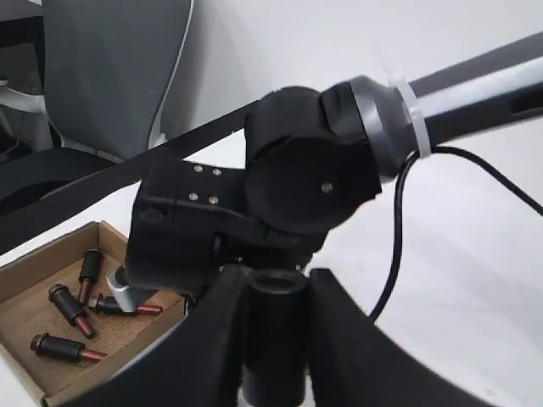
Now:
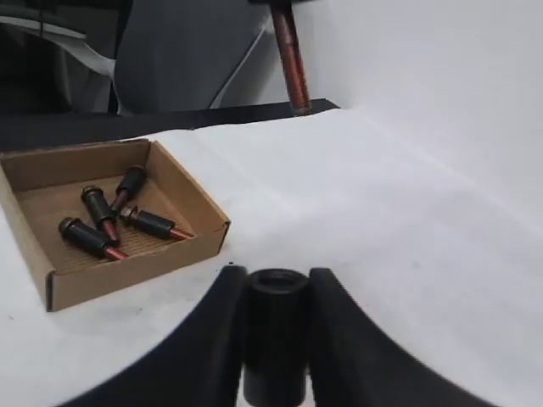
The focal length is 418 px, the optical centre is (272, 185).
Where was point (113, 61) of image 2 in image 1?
[42, 97]
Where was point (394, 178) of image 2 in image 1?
hidden
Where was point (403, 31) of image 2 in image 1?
[313, 28]
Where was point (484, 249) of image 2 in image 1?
[418, 229]
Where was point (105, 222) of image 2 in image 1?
[77, 318]
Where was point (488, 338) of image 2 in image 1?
[426, 321]
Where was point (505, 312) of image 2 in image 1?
[439, 290]
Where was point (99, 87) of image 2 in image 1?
[36, 120]
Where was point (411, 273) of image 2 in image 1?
[356, 276]
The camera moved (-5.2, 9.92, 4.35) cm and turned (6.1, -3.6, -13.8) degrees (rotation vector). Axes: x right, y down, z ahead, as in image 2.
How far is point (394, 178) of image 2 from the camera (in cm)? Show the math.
Same point in image 1: hidden, so can't triangulate
Depth ≈ 65.3 cm
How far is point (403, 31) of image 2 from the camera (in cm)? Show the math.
Same point in image 1: (313, 28)
Lens distortion: small
Without the rotation = (313, 28) rotated by (-6.1, 3.6, 13.8) degrees = (368, 92)
Shift in y = 92 - 31 = 61 px
Pixels from centre = 92 - 185 = -93 px
Depth = (focal length × move down - pixels from centre × move ahead) / shift = (418 × 9.92 - (-93) × 4.35) / 61 = (4146.56 - (-404.55)) / 61 = 4551.11 / 61 = 74.6 cm
